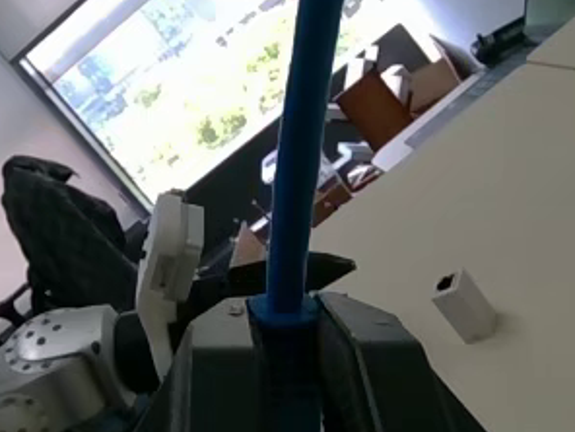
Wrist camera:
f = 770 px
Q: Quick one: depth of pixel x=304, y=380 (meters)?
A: Roughly 0.096 m
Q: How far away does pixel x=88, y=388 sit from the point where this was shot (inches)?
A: Roughly 14.7 in
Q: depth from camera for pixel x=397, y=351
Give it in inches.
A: Roughly 3.1 in
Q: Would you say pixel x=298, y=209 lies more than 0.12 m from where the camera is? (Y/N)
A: N
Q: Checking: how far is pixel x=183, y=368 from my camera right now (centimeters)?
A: Roughly 7.6 cm
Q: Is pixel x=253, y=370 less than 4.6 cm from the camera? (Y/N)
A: N
